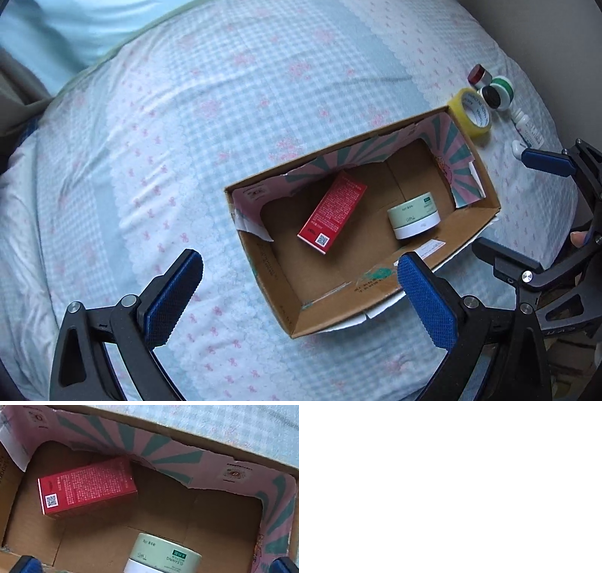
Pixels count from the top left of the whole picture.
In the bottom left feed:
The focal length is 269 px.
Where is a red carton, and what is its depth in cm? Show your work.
Location: (88, 492)
Edge pixels: (80, 466), (91, 506)
Span in pixels = sqrt((91 - 80)^2 + (506 - 466)^2) = 41 px
Actual span: about 4.4 cm
Depth = focal length * actual span / span in pixels = 269 * 4.4 / 41 = 28.9 cm
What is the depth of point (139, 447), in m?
0.273
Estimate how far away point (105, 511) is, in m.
0.306
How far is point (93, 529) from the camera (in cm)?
30.1
